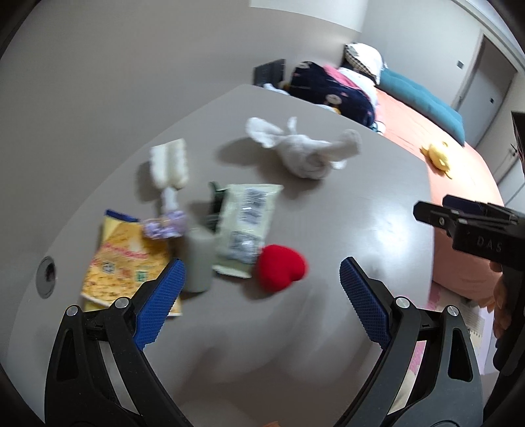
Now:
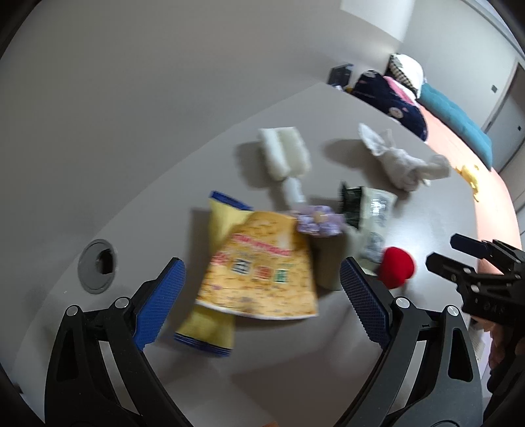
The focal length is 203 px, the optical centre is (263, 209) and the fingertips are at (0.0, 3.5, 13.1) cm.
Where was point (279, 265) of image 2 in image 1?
[137, 267]
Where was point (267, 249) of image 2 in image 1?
[123, 253]
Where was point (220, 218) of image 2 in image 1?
[105, 230]
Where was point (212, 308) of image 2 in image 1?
[90, 299]
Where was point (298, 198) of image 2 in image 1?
[172, 205]
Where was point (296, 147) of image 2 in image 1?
[175, 158]
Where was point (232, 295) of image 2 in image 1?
[104, 290]
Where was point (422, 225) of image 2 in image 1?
[330, 214]
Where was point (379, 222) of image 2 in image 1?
[248, 219]
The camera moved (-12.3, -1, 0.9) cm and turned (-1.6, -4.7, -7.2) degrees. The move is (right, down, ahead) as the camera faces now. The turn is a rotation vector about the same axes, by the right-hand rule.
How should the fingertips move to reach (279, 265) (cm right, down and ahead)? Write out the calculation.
Match in image 1: (137, 267)
Lens distortion: too large to triangulate
Estimated depth ≈ 15.9 cm
Right of the camera = (x − centre x) × depth ÷ focal length = (279 − 263) × 15.9 ÷ 203 = 1.3 cm
Down from the camera = (y − centre y) × depth ÷ focal length = (265 − 209) × 15.9 ÷ 203 = 4.4 cm
From the fingertips = (right, down, depth) − fingertips = (1.3, 4.4, 15.9) − (0.0, 3.5, 13.1) = (1.3, 0.9, 2.8) cm
Between the fingers? no
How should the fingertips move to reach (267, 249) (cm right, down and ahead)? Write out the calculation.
Match in image 1: (123, 253)
Lens distortion: too large to triangulate
Estimated depth ≈ 15.3 cm
Right of the camera = (x − centre x) × depth ÷ focal length = (267 − 263) × 15.3 ÷ 203 = 0.3 cm
Down from the camera = (y − centre y) × depth ÷ focal length = (249 − 209) × 15.3 ÷ 203 = 3.0 cm
From the fingertips = (right, down, depth) − fingertips = (0.3, 3.0, 15.3) − (0.0, 3.5, 13.1) = (0.3, -0.5, 2.2) cm
Between the fingers? no
